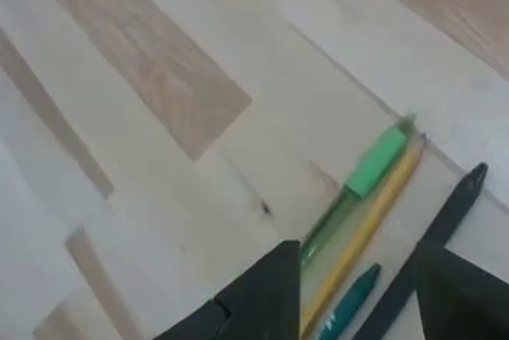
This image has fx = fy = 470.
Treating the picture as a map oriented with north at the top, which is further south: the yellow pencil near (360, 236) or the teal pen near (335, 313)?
the teal pen

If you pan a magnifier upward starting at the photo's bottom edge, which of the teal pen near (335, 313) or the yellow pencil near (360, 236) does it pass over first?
the teal pen

